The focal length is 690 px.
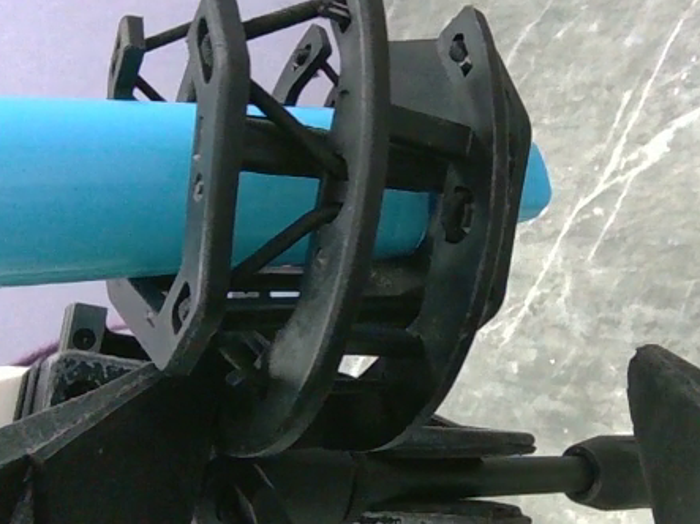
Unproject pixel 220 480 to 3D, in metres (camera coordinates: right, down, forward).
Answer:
(-0.025, 0.044, 0.142)

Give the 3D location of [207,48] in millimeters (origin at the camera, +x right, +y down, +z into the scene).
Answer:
(-19, -29, 97)

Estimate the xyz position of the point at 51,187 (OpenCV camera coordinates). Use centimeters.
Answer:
(-4.5, -1.1, 11.3)

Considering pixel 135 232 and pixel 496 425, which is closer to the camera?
pixel 135 232

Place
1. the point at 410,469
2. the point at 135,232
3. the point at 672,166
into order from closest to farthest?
the point at 135,232
the point at 410,469
the point at 672,166

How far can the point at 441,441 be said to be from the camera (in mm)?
170

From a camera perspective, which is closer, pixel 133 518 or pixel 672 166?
pixel 133 518

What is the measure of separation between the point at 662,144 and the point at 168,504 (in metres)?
0.348

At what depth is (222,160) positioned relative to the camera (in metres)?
0.093

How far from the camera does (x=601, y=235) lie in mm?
406

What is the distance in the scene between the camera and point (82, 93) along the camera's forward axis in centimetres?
63.1

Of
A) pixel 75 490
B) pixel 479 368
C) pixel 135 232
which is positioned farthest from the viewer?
pixel 479 368

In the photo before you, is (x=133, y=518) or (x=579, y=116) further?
(x=579, y=116)

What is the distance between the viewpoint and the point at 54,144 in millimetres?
114

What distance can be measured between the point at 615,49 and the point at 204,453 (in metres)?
0.387

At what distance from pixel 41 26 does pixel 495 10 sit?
37.2 cm

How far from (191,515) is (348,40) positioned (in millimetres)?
91

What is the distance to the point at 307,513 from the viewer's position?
161mm

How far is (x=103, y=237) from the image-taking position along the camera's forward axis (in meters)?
0.118

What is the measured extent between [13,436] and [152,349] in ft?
0.082

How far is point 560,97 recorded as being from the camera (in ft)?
1.500

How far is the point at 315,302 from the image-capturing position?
0.099 meters

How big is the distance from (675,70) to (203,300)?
1.210 feet
